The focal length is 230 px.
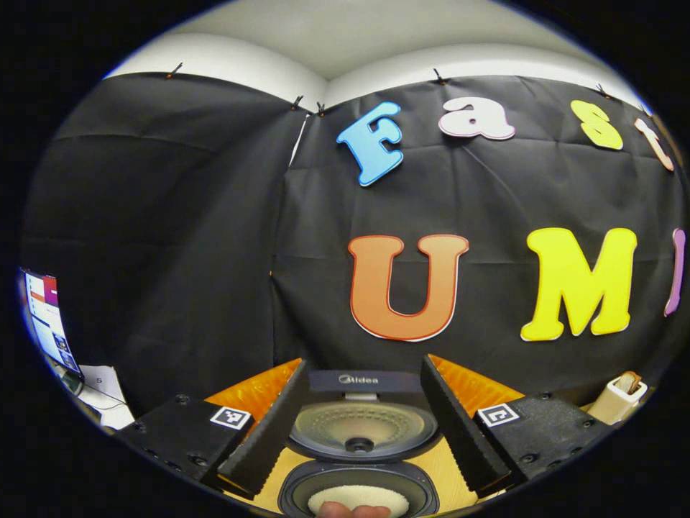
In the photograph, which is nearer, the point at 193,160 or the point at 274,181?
the point at 193,160

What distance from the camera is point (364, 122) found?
0.66m

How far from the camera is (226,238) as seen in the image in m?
0.63

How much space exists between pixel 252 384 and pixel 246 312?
60.7 centimetres

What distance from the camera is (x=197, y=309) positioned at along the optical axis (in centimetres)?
55.5

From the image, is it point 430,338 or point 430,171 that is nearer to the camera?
point 430,338

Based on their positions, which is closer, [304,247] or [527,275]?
[527,275]

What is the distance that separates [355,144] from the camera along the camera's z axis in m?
0.68

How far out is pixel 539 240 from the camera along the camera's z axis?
1.192ft

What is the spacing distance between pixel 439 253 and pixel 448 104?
55.4 cm

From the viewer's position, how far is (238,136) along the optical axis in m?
0.63

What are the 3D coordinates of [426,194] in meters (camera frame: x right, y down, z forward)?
(0.211, -0.194, 0.550)

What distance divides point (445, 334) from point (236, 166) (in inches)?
32.77

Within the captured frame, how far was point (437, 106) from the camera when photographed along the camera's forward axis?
53.2 centimetres

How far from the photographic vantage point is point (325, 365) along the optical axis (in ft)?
2.01

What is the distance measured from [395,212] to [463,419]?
0.58 meters

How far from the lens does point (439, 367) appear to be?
11.5cm

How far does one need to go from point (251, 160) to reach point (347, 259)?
0.52m

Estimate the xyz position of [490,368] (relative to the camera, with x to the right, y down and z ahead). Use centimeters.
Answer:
(32.7, 29.1, 38.9)

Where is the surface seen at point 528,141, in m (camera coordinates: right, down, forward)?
(0.466, -0.358, 0.370)

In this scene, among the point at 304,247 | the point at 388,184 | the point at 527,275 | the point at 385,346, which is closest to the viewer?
the point at 527,275

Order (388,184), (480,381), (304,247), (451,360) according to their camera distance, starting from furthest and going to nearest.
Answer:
(304,247)
(388,184)
(451,360)
(480,381)

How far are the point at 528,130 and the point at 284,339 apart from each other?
1.02 meters
